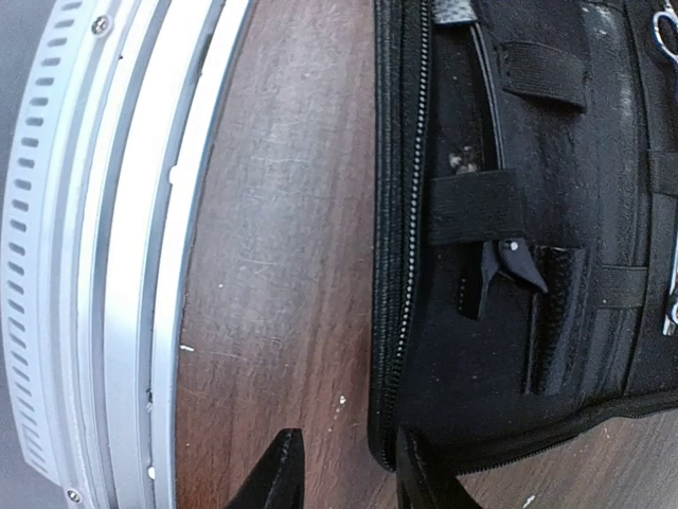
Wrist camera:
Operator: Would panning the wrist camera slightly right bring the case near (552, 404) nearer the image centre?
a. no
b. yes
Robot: b. yes
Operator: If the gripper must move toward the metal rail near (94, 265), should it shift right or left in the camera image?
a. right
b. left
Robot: b. left
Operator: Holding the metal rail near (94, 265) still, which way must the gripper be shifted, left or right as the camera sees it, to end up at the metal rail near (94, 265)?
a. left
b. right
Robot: a. left
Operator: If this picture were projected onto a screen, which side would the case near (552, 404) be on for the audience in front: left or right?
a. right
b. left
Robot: a. right
